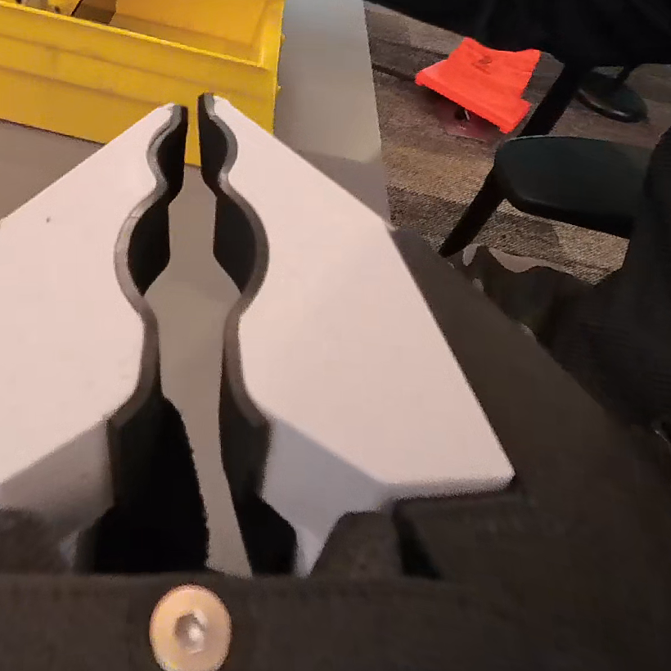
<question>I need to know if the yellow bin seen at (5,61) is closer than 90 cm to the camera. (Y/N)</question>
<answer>Y</answer>
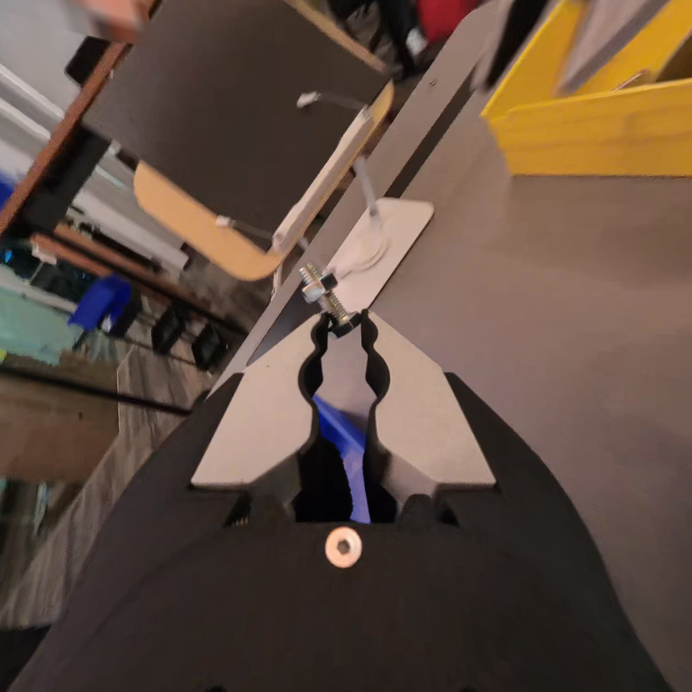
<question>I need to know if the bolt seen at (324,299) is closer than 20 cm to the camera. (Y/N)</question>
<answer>Y</answer>
